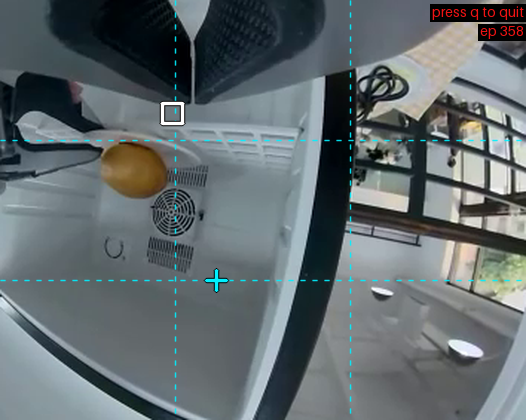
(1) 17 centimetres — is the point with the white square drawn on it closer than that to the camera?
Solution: no
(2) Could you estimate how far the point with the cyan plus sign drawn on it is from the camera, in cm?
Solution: 35.3 centimetres
